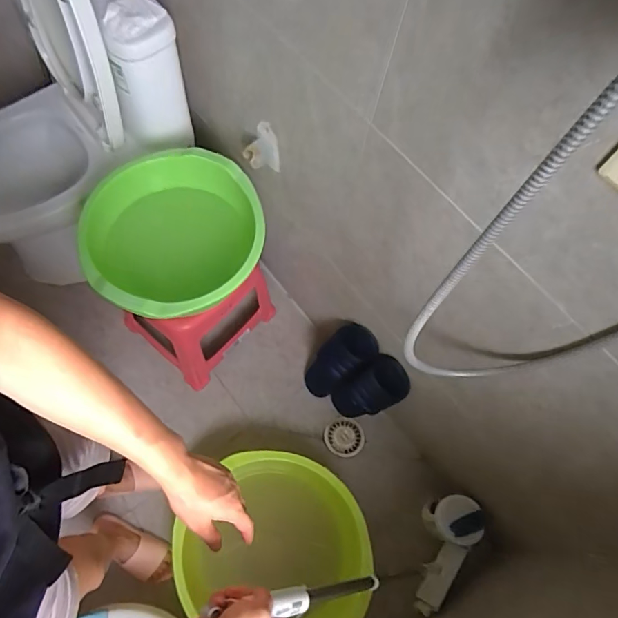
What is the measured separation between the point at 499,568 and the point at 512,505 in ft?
0.54

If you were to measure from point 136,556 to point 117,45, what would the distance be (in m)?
1.15

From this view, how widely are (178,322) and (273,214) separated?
381 millimetres

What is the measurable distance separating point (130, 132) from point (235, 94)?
0.31 metres

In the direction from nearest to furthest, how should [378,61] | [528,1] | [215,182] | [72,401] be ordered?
1. [72,401]
2. [528,1]
3. [378,61]
4. [215,182]

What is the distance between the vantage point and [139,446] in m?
0.40

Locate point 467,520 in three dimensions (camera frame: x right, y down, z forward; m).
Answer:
(0.374, 0.513, 1.081)

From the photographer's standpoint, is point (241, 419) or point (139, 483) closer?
point (139, 483)

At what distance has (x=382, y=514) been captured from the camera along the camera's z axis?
121.0 cm

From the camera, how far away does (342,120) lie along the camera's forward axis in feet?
2.50

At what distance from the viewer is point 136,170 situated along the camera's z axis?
3.138 ft

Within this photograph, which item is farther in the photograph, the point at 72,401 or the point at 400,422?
the point at 400,422

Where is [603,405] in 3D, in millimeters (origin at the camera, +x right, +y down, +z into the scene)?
(392, 136, 647)

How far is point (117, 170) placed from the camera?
95.2cm

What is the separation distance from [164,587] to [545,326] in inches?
41.10

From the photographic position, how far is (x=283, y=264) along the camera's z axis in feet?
4.22

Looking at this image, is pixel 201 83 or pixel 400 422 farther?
pixel 400 422

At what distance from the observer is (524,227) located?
0.60m

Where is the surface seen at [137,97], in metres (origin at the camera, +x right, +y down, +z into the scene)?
(-0.376, -0.451, 0.973)

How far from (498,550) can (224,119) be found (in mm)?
1221

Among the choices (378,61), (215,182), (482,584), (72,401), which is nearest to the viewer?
(72,401)

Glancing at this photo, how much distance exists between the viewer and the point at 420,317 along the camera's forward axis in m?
0.60

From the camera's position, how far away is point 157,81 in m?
0.95
